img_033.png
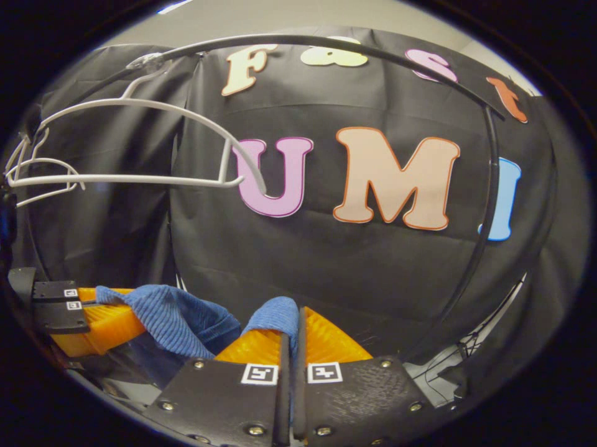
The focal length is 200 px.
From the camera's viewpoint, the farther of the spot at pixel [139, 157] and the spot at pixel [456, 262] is the spot at pixel [139, 157].
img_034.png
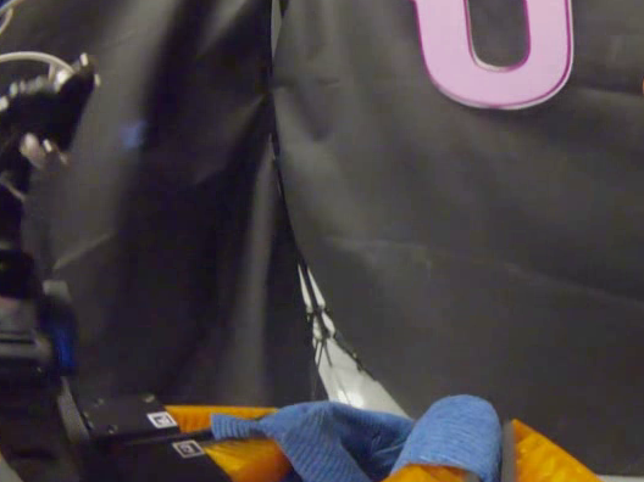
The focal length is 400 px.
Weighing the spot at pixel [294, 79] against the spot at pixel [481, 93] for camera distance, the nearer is the spot at pixel [481, 93].
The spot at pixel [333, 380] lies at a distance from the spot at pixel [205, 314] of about 44.2 cm.
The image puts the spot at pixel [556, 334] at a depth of 52.5 cm.
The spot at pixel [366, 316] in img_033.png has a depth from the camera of 57.7 cm.
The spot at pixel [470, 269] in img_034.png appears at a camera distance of 60.0 cm.
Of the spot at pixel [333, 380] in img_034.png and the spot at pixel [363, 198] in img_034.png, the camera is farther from the spot at pixel [333, 380] in img_034.png.
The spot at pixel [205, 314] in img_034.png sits 80.5 cm from the camera.
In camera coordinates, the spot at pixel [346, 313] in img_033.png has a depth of 59.7 cm.
